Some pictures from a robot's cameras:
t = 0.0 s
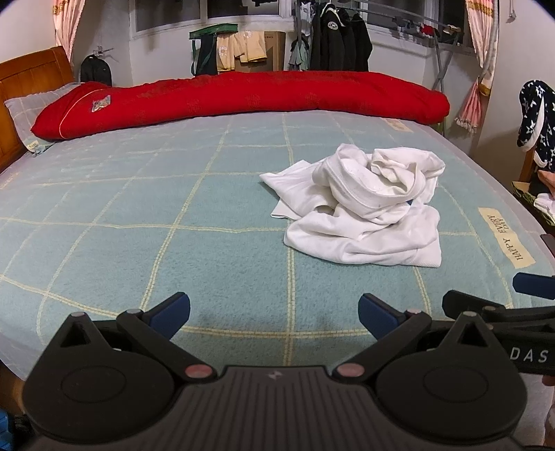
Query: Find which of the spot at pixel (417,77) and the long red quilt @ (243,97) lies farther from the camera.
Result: spot at pixel (417,77)
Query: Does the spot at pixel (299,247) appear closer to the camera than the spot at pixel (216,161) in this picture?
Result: yes
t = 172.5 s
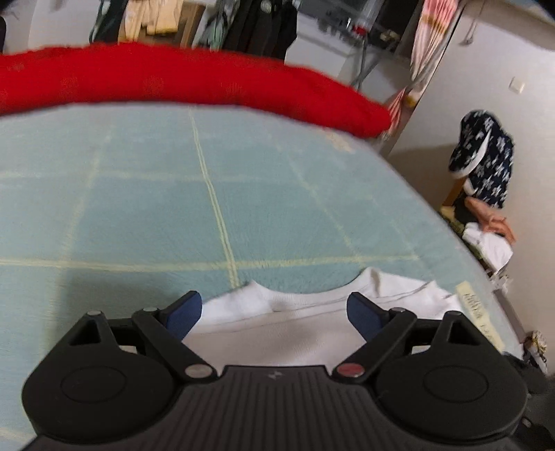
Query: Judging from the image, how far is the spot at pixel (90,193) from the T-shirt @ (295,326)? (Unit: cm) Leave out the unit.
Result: 26.2
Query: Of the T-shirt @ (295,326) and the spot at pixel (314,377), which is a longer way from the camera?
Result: T-shirt @ (295,326)
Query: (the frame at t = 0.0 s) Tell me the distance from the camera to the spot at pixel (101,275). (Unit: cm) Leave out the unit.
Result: 26.8
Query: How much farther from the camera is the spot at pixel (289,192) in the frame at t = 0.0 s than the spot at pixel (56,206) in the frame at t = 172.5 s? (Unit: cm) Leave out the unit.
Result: 15.1
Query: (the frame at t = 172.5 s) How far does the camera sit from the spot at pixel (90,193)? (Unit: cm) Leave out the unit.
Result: 23.8
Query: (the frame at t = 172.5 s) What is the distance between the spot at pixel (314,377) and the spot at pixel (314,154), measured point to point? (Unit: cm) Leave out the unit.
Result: 53.0
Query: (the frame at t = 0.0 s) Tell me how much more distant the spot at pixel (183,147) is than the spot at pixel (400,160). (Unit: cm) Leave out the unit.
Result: 27.1
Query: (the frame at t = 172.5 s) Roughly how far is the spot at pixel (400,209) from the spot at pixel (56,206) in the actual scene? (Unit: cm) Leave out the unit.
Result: 58.5
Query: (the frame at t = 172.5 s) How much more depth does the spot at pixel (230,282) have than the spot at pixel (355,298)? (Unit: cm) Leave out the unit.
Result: 9.9
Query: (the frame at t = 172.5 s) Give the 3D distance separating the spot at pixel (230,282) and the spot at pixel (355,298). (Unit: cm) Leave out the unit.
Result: 12.9
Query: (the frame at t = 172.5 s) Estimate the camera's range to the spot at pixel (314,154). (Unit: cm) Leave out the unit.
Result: 54.1
